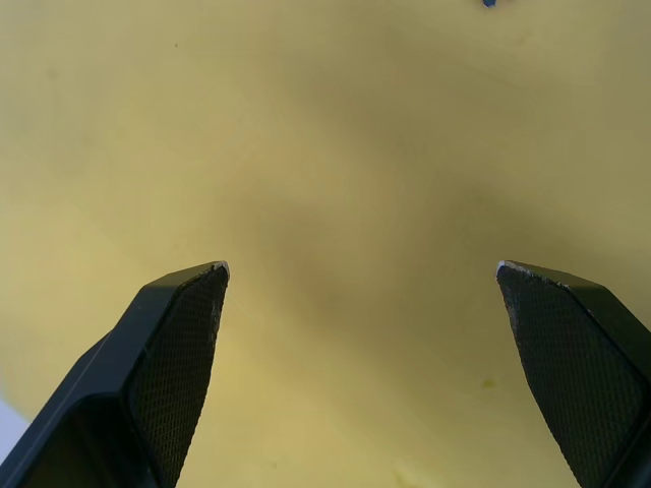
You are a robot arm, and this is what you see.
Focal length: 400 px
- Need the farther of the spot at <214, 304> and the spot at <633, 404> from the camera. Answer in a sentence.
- When the spot at <214, 304> and the spot at <633, 404> are compared by camera distance, the farther is the spot at <214, 304>.
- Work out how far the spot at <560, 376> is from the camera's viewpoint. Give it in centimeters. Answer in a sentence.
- In camera coordinates, the spot at <560, 376> has a depth of 7.6 centimeters.
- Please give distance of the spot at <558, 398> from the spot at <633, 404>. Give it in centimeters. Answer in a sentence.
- The segment joining the spot at <558, 398> and the spot at <633, 404> has a length of 1.9 centimeters.
